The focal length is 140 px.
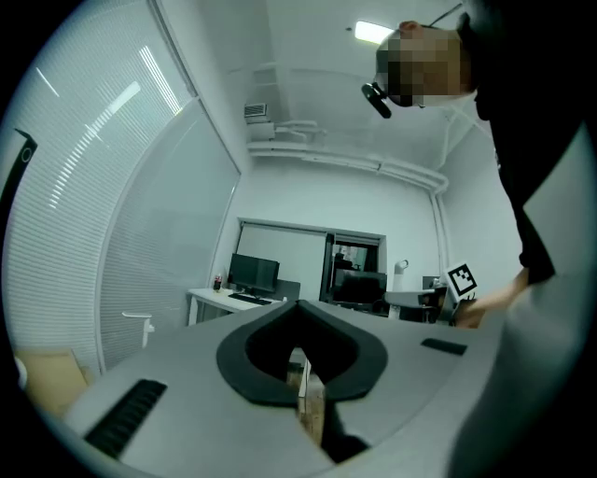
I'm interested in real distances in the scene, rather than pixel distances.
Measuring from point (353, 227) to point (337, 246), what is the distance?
37.7 cm

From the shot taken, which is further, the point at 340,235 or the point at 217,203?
the point at 340,235

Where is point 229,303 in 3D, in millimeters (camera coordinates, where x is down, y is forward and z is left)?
(585, 1074, 582)

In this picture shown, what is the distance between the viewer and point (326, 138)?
85.01 inches

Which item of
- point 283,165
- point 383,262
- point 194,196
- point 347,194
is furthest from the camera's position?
point 283,165

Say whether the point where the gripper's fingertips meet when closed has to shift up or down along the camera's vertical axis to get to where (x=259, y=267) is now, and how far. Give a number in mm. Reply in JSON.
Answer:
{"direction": "down", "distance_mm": 310}

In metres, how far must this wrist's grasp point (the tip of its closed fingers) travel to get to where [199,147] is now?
1.576

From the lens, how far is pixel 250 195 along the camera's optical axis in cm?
207.1

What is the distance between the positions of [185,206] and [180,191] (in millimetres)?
141

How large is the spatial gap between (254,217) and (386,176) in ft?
7.608

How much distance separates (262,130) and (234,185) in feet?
3.104

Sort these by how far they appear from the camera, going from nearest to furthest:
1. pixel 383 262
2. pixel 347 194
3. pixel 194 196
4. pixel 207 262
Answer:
pixel 194 196 < pixel 207 262 < pixel 383 262 < pixel 347 194

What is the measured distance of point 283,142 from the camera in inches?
69.81

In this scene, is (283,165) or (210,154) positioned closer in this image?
(210,154)

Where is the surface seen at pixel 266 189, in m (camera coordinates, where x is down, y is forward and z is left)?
(-0.731, 2.093, 0.471)

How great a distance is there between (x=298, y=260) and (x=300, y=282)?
30.3 centimetres

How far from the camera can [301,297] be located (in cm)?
174.1

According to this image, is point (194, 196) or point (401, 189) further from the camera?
point (401, 189)

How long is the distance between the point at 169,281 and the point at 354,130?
3.161 metres

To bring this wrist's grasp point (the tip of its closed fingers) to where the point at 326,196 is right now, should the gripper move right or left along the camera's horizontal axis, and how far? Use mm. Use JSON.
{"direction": "right", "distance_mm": 439}

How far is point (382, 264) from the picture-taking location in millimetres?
1783

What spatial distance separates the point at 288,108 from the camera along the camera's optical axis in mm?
1842

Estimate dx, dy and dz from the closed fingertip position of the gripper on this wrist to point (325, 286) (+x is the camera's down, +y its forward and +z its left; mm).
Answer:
(634, 1735, -381)

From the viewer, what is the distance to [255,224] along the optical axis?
6.832 ft

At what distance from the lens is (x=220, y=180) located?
1.476 metres

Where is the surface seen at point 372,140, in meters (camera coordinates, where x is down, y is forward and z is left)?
(-1.673, 2.003, -1.327)

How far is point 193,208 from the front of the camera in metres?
1.146
